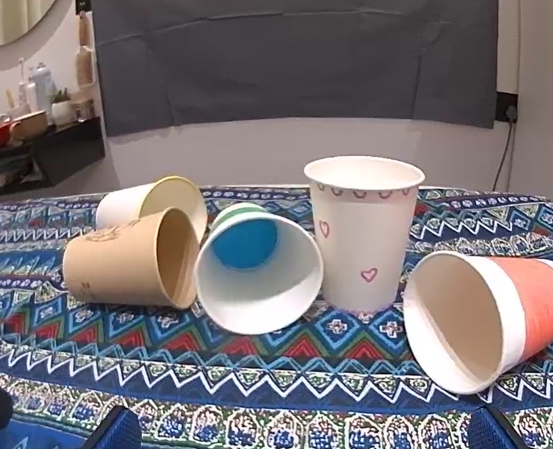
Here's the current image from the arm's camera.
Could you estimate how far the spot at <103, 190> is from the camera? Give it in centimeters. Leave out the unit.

127.0

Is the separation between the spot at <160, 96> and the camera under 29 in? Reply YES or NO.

NO

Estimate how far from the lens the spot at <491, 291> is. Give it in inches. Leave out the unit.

6.2

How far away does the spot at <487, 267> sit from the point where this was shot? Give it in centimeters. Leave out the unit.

16.9

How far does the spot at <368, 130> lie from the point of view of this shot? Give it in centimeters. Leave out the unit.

110.6

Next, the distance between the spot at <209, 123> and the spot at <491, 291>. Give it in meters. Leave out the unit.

1.084

